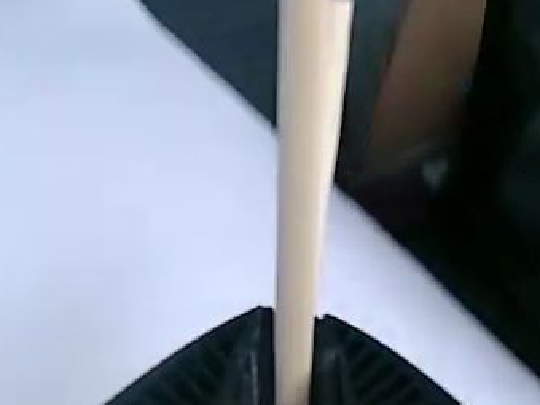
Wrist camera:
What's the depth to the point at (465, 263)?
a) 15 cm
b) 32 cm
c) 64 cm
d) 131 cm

c) 64 cm

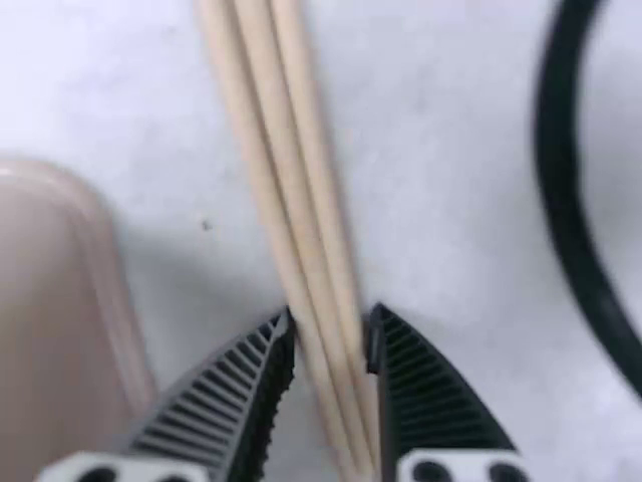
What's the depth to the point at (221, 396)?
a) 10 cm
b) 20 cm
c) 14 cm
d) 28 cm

a) 10 cm

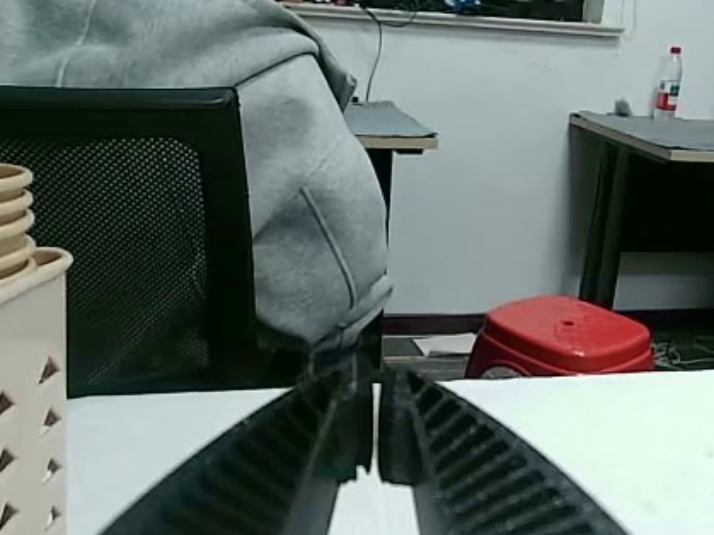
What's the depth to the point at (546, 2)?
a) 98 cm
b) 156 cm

b) 156 cm

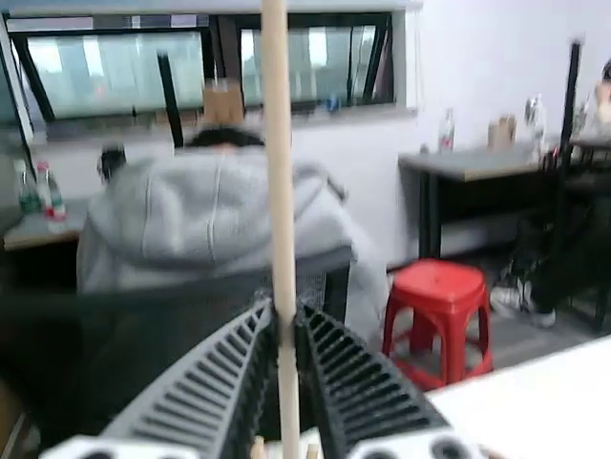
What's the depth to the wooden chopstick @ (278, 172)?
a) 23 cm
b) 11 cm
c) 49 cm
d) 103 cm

b) 11 cm

